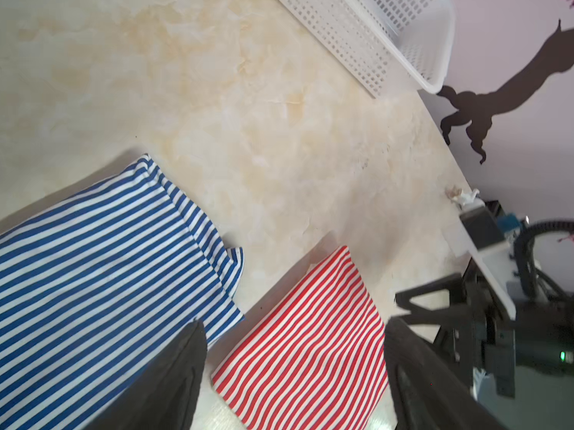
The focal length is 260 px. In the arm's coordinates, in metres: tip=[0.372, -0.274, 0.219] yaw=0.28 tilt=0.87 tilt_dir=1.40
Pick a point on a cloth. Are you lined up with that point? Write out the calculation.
Cloth: at (302, 375)
Spot straight below the gripper: (199, 301)
Error right in the picture ≈ 0.117 m
Error up in the picture ≈ -0.078 m
Picture right, in the arm's axes = (cos(yaw), sin(yaw)) = (cos(0.28), sin(0.28)) = (0.961, 0.276)
Picture up, in the arm's axes = (-sin(yaw), cos(yaw)) = (-0.276, 0.961)
Move = error right × picture right + error up × picture up = 0.117 × (0.961, 0.276) + (-0.078) × (-0.276, 0.961) = (0.134, -0.043) m
Goal = tip + move = (0.372, -0.274) + (0.134, -0.043) = (0.506, -0.317) m
Length of the move = √(0.134² + (-0.043)²) = 0.141 m
Lined up (within 0.02 m)? 0.141 ≥ 0.02, so no
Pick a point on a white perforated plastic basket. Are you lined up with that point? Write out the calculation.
White perforated plastic basket: at (341, 10)
Spot straight below the gripper: (199, 301)
Error right in the picture ≈ 0.159 m
Error up in the picture ≈ 0.380 m
Picture right, in the arm's axes = (cos(yaw), sin(yaw)) = (cos(0.28), sin(0.28)) = (0.961, 0.276)
Picture up, in the arm's axes = (-sin(yaw), cos(yaw)) = (-0.276, 0.961)
Move = error right × picture right + error up × picture up = 0.159 × (0.961, 0.276) + 0.380 × (-0.276, 0.961) = (0.048, 0.409) m
Goal = tip + move = (0.372, -0.274) + (0.048, 0.409) = (0.420, 0.135) m
Length of the move = √(0.048² + 0.409²) = 0.412 m
Lined up (within 0.02 m)? 0.412 ≥ 0.02, so no
